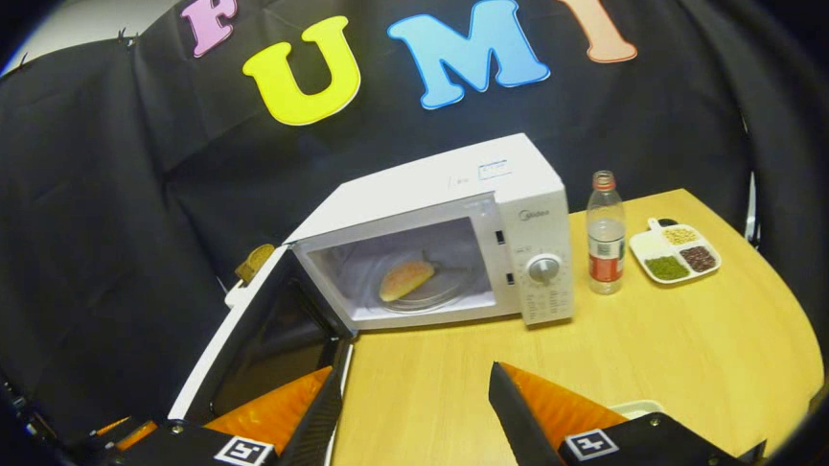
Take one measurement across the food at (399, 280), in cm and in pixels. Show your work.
Physical span ≈ 12.0 cm
Opposite edges: (378, 293), (430, 264)
Span in pixels = √((430 - 378)² + (293 - 264)²) = 60 px
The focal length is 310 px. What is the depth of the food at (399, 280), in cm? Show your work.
Depth = focal length · physical span / span in pixels = 310 · 12.0 / 60 = 62.0 cm
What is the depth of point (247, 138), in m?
0.73
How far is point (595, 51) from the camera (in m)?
0.50
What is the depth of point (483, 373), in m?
0.40
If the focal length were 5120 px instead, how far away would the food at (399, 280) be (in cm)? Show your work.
Depth = focal length · physical span / span in pixels = 5120 · 12.0 / 60 = 1024.0 cm
